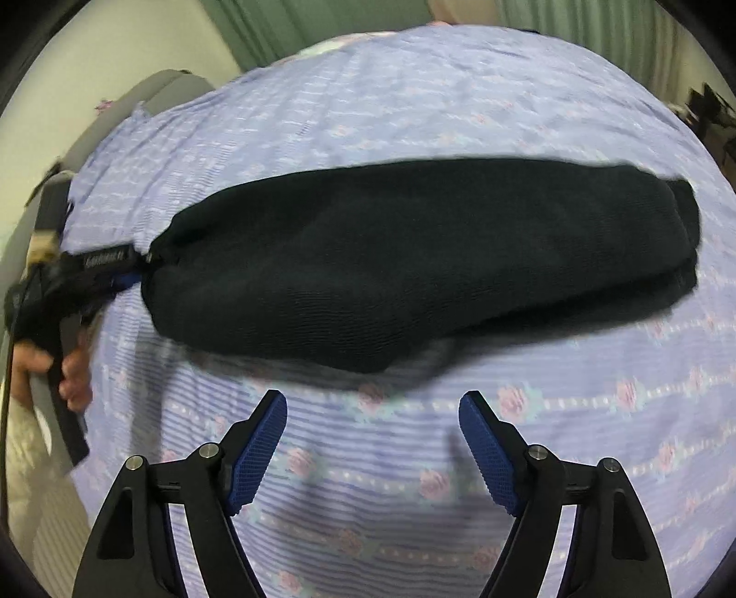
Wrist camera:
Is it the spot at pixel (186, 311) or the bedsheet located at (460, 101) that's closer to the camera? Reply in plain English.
In the comparison between the spot at pixel (186, 311) and the bedsheet located at (460, 101), the closer to the camera is the spot at pixel (186, 311).
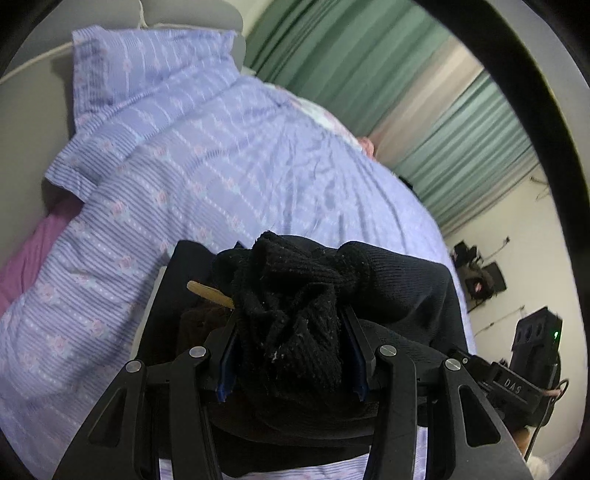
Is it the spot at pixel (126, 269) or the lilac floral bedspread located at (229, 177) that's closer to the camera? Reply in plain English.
In the comparison between the spot at pixel (126, 269) and the lilac floral bedspread located at (229, 177), the closer to the camera is the spot at pixel (126, 269).
